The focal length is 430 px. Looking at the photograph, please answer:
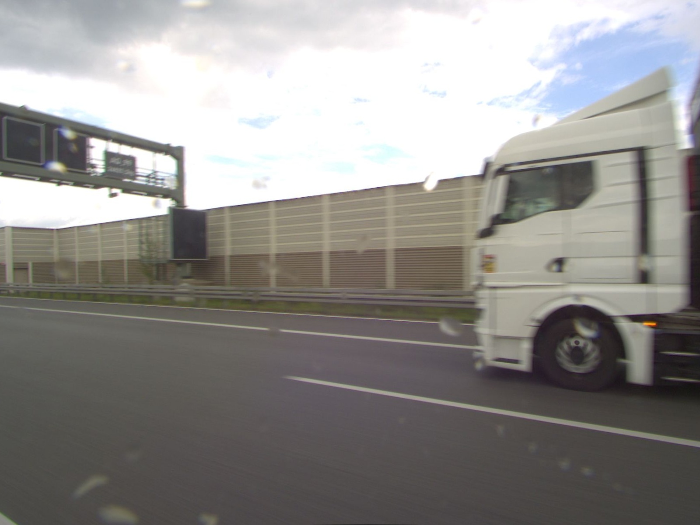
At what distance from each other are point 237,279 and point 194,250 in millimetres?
3031

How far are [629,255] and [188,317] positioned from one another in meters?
13.6

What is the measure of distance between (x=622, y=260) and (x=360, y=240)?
1758 cm

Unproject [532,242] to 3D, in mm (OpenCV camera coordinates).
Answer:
(2489, -266, 5783)

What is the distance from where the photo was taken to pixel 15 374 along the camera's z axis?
6.66m

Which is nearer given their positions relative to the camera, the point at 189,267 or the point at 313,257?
the point at 313,257

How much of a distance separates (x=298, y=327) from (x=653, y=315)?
8868 mm

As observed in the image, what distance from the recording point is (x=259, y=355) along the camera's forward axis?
314 inches

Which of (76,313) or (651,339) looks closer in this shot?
(651,339)

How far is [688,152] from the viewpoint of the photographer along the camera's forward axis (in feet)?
16.0

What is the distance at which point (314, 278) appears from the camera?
24.0m

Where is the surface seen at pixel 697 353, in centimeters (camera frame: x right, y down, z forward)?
(392, 99, 471)

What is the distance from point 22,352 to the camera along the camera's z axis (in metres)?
8.37

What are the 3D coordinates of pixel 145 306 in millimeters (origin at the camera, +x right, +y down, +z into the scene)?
(-9490, 1939, 20196)

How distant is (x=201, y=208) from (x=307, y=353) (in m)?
21.1

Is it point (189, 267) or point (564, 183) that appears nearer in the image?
point (564, 183)

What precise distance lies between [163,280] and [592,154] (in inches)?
1028

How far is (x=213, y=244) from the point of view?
2912 centimetres

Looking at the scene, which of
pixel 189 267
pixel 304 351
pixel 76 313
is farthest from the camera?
pixel 189 267

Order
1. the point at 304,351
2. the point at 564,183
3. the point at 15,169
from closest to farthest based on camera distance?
the point at 564,183, the point at 304,351, the point at 15,169

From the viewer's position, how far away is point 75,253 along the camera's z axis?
4008 cm

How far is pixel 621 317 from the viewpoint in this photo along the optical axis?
17.7ft

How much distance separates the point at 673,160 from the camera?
492cm
